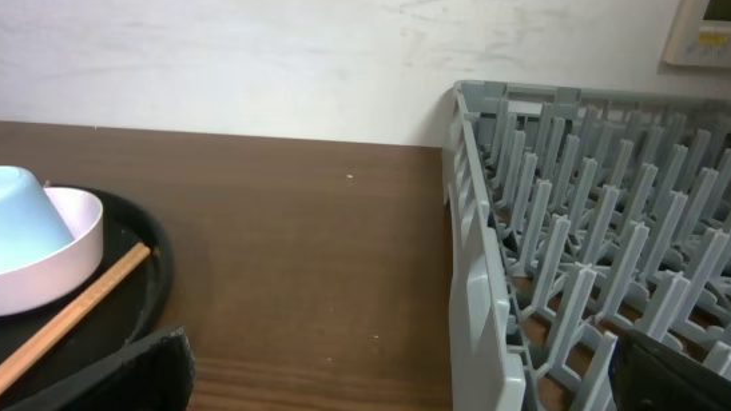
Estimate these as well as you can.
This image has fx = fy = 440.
Q: Which way is the light-blue cup at (20,231), left or right of the gripper jaws? Reply in plain English.
A: Left, as far as I can tell.
Q: Which direction and how far sideways to align the fingertips with the bowl at (12,291)? Use centimeters. Reply in plain English.
A: It's 26.6 centimeters left.
Q: What is the distance between the camera and the light-blue cup at (20,231)? Use centimeters. Reply in plain English.
A: Around 30.4 centimeters.
Q: 22 centimeters forward along the gripper axis — would that still leave it short of the bowl at (12,291)?
A: No
